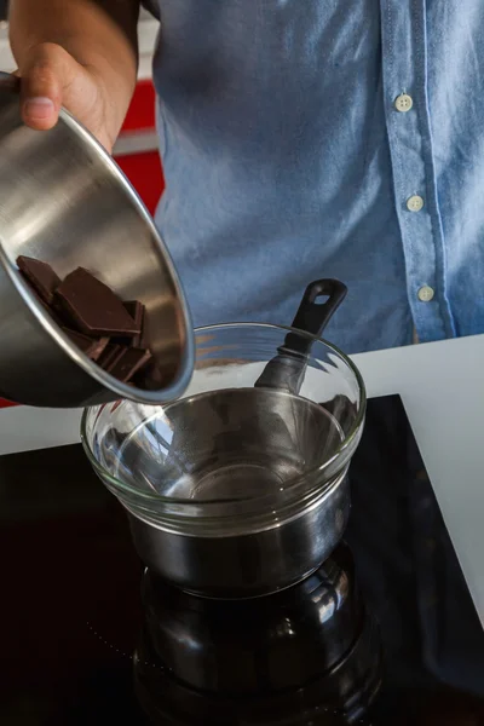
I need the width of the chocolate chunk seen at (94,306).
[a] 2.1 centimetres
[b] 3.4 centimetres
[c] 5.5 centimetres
[b] 3.4 centimetres
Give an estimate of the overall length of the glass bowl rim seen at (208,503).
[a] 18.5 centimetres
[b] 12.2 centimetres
[a] 18.5 centimetres
